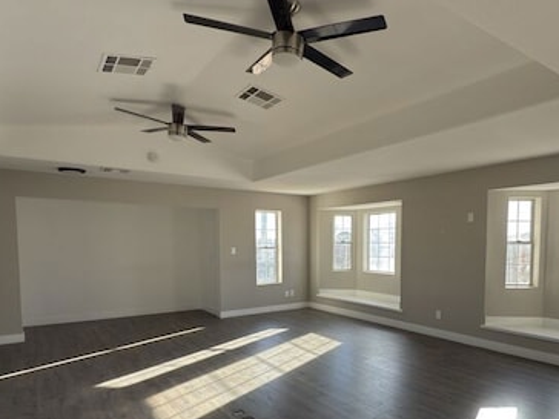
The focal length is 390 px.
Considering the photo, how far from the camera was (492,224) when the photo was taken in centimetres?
527

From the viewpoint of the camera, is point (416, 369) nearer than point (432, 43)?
No

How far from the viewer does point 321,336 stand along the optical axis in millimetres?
5910

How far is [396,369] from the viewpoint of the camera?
4.25m

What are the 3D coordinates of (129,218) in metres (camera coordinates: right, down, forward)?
(-2.93, 0.29, 8.37)

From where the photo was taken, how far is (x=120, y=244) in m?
8.26

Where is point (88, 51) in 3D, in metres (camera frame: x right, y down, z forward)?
(-1.52, -1.24, 3.68)

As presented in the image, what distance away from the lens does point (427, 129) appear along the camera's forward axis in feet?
12.8

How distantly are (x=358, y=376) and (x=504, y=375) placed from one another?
1.66m

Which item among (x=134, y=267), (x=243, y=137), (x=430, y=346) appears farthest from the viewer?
(x=134, y=267)

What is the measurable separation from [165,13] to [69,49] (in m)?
1.00

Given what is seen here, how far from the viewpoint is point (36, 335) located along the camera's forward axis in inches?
259

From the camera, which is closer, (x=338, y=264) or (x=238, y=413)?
(x=238, y=413)

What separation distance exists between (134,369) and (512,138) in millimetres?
4931

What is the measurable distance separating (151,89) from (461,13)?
3.47 m

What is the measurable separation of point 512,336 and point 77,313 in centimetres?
753

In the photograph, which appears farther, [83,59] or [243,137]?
[243,137]

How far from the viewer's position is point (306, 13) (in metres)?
3.04

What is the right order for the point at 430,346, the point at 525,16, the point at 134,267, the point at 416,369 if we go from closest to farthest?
the point at 525,16 < the point at 416,369 < the point at 430,346 < the point at 134,267

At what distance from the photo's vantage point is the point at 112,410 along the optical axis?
11.5 ft

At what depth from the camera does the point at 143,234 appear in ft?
27.8

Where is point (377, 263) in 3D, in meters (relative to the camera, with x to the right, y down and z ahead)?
(2.24, 1.26, 8.49)

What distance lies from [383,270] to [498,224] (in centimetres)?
336
